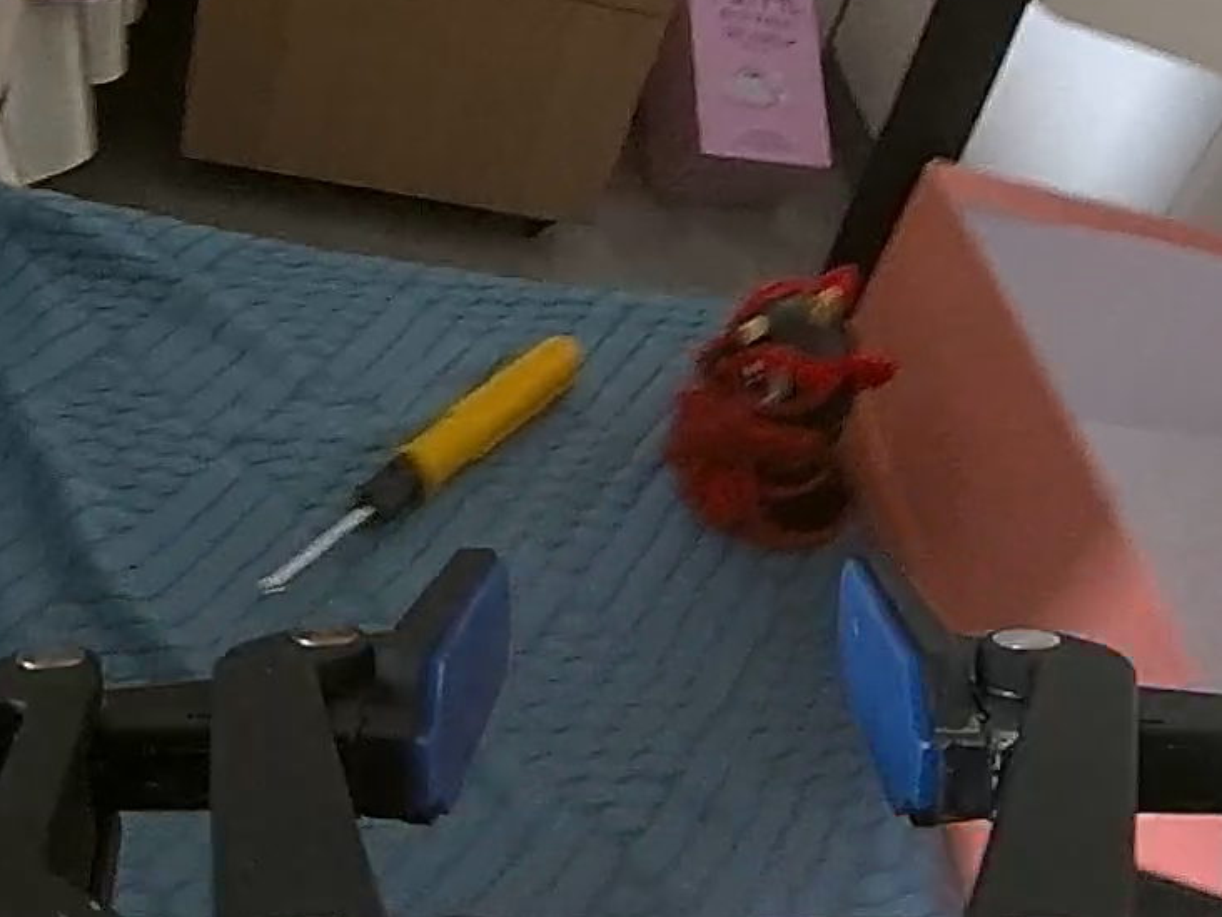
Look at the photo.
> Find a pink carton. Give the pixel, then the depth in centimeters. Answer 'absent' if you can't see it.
757,44, 135.6 cm
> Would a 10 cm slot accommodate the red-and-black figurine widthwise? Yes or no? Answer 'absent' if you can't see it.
Yes
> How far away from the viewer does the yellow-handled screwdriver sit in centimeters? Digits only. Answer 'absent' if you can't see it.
43.9
